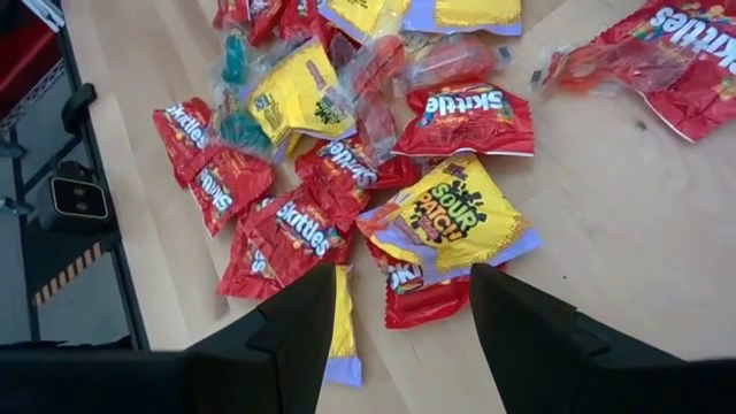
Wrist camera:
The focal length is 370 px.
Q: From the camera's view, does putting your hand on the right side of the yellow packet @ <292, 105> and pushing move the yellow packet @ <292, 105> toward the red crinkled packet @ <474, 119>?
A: No
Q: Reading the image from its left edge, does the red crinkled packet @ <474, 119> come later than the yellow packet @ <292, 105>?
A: Yes
